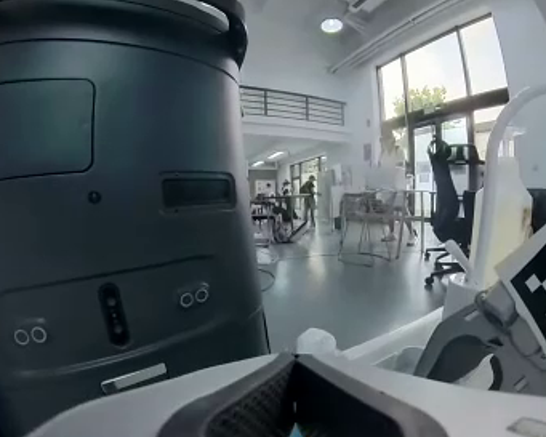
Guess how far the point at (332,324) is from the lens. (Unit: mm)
1334 millimetres
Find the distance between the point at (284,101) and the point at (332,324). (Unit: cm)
533.7 centimetres
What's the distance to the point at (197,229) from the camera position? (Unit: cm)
36.2 centimetres
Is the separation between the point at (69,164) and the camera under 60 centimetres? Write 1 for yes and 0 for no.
1
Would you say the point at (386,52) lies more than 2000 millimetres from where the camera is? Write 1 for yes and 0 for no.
1
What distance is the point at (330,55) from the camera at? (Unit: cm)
554.5 centimetres
